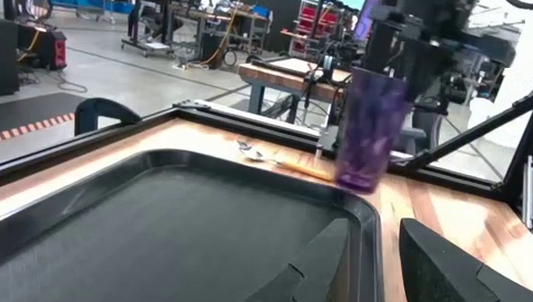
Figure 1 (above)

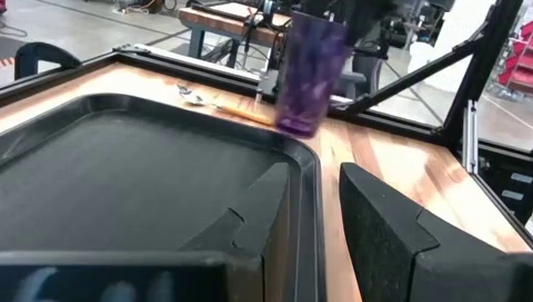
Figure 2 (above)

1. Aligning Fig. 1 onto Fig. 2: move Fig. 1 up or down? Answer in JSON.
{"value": "up"}
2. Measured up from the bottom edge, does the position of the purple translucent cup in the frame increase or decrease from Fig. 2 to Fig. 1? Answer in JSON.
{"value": "decrease"}
